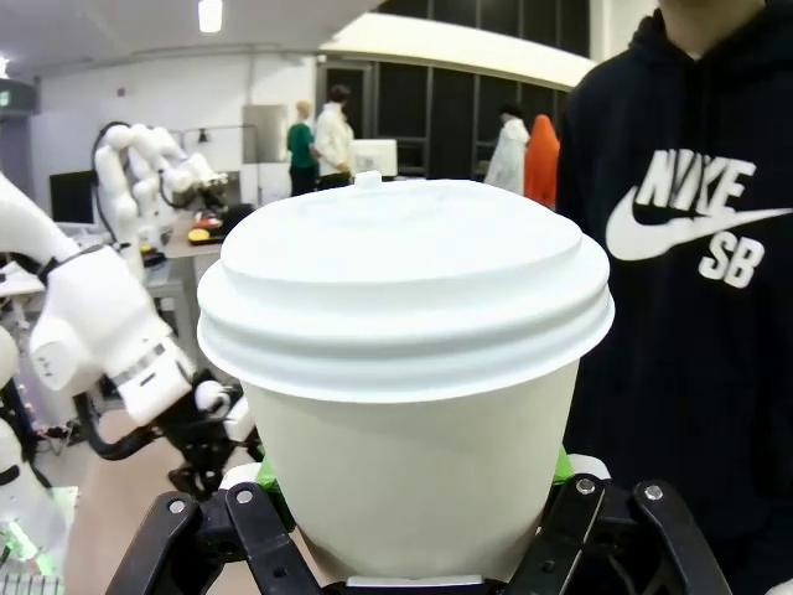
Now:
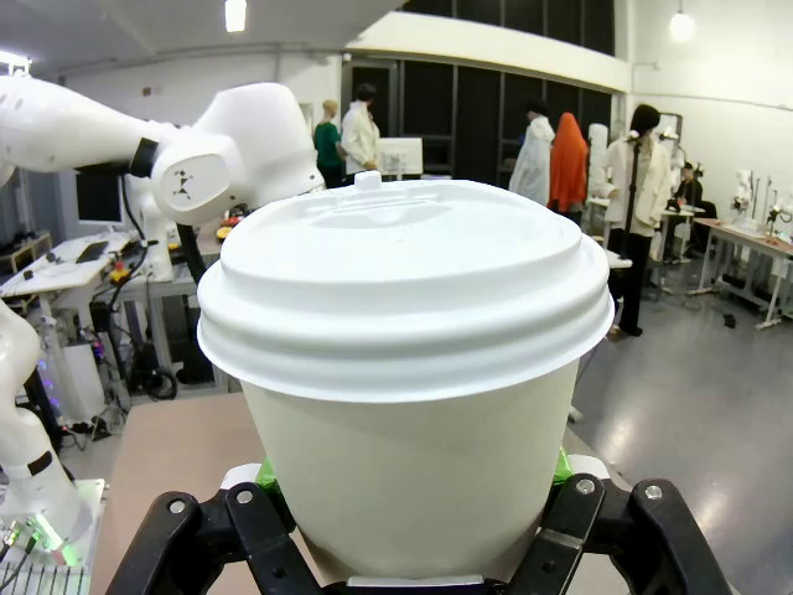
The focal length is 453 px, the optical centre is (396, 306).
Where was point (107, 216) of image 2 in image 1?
[80, 218]
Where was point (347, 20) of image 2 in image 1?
[322, 21]
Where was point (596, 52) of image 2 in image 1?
[571, 54]
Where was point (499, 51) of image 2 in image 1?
[474, 53]
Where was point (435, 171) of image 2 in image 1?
[409, 173]
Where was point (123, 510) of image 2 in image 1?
[96, 517]
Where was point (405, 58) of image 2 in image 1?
[380, 60]
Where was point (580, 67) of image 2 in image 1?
[555, 69]
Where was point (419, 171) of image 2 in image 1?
[393, 173]
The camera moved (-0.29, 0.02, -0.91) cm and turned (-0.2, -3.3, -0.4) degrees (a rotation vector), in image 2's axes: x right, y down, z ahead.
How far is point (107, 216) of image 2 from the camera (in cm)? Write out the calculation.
Same point in image 1: (80, 218)
Lens distortion: too large to triangulate
Depth: about 245.8 cm
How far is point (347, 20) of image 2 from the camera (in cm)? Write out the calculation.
Same point in image 1: (322, 21)
Lens distortion: too large to triangulate
Depth: about 424.5 cm
